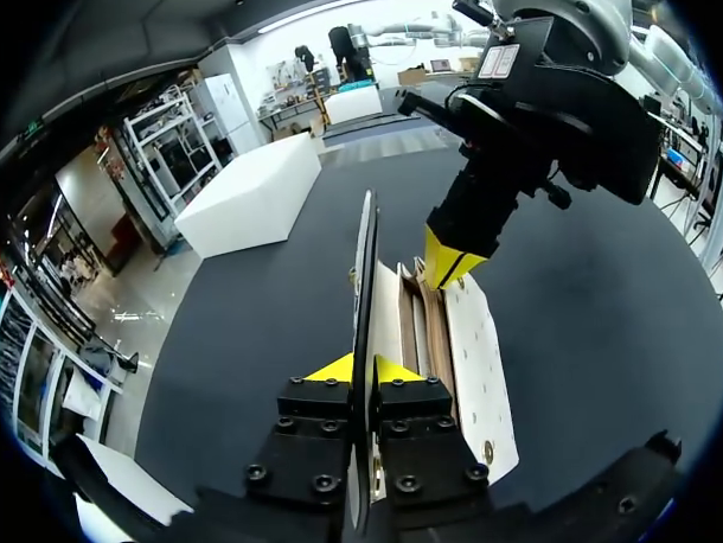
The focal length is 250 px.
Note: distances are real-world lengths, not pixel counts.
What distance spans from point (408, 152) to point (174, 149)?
11.970 ft

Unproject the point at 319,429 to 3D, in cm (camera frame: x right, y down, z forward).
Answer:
(-1.4, 5.1, 6.9)

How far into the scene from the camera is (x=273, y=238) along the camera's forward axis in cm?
55.6

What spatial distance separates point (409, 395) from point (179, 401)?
46.6 cm

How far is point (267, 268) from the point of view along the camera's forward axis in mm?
506

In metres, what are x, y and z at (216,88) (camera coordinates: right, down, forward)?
(-2.734, -3.417, 3.162)

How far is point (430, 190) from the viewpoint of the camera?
54.4cm

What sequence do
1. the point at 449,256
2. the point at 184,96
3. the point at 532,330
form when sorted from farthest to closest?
the point at 184,96 → the point at 532,330 → the point at 449,256

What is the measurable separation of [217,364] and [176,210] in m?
3.085

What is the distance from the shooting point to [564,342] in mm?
238

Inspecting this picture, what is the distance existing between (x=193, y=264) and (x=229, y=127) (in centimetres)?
295.6

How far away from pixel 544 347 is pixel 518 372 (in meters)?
0.051

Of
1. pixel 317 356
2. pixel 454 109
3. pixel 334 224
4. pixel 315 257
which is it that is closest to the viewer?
pixel 454 109

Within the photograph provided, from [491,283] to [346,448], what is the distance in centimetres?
34.0

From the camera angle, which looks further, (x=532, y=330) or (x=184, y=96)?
(x=184, y=96)

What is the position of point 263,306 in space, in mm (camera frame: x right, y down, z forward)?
(-178, 64, 431)

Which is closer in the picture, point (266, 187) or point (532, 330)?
point (532, 330)

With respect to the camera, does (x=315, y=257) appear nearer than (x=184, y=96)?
Yes

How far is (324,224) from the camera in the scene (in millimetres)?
557

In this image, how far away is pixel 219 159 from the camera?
349.3 cm

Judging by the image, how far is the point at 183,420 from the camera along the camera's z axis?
293 millimetres

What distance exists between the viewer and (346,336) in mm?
349

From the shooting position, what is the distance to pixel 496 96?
88 mm
